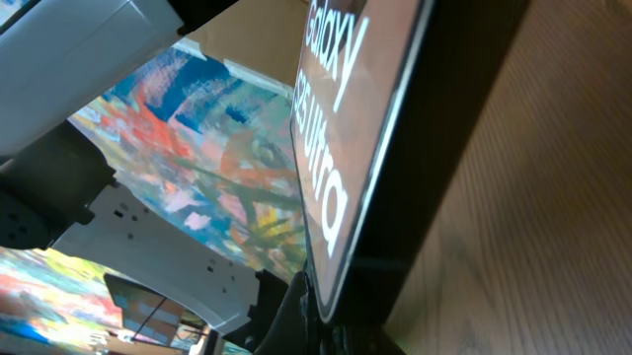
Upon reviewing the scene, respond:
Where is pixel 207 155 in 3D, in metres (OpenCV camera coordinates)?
(-0.341, -0.066, 1.037)

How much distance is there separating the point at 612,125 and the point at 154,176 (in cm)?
121.8

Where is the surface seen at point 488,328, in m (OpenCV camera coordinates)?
(0.139, 0.122, 0.252)

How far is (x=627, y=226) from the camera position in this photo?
191 mm

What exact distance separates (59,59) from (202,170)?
3.077ft

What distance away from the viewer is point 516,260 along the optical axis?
0.818ft

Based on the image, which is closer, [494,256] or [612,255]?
[612,255]

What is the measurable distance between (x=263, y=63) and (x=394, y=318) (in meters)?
0.622

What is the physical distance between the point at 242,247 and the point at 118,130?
0.717 meters

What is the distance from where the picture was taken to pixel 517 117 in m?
0.300

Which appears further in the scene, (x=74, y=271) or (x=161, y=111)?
(x=74, y=271)

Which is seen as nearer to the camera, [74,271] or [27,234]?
[27,234]

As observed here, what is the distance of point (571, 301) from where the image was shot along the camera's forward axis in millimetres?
205

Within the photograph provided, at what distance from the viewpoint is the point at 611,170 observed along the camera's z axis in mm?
209

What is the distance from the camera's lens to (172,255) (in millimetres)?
316

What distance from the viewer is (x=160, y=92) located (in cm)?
87.0

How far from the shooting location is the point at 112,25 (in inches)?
6.95
